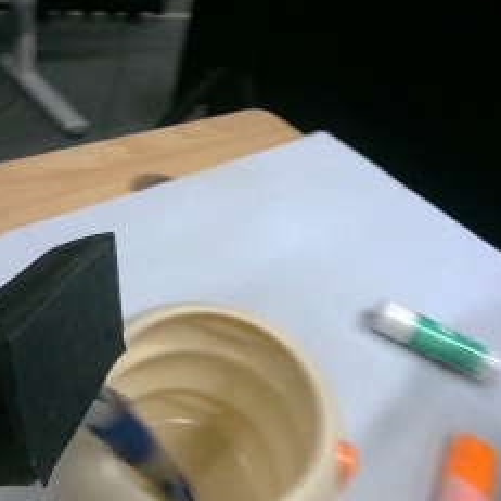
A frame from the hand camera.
depth from camera for the cup
[A] 0.23 meters [B] 1.11 meters [C] 0.39 meters [D] 0.66 meters
[A]

Does the green-and-white marker stretch wider than 0.011 meters?
[A] No [B] Yes
[B]

